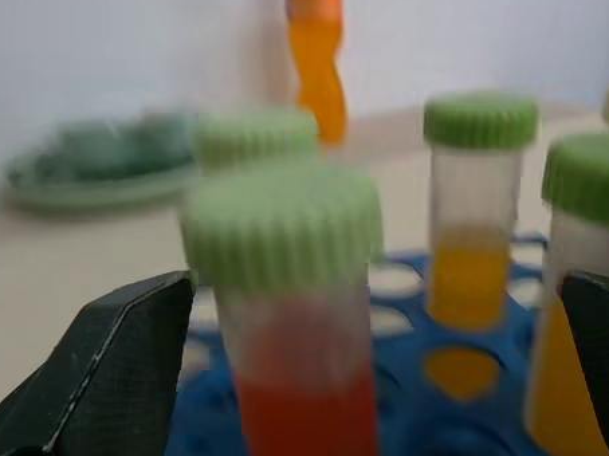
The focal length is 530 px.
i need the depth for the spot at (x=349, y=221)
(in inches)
approx. 3.2 in

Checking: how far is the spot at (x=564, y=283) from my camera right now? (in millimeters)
approx. 103 mm

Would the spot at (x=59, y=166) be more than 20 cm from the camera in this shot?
yes

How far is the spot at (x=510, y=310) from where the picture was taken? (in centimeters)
approx. 18.9 cm

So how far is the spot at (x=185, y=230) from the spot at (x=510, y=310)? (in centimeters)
approx. 14.3 cm

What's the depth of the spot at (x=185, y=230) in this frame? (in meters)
approx. 0.086 m

